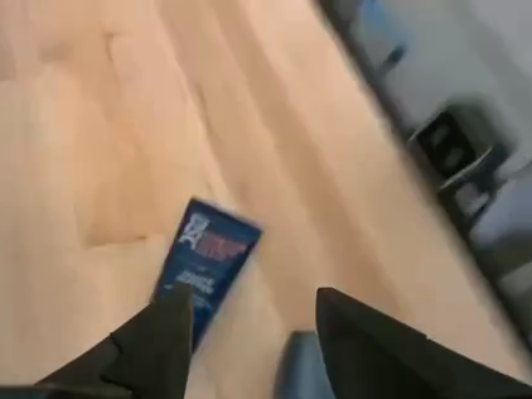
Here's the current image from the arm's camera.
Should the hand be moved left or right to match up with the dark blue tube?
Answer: left
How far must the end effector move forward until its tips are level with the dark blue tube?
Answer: about 4.4 in
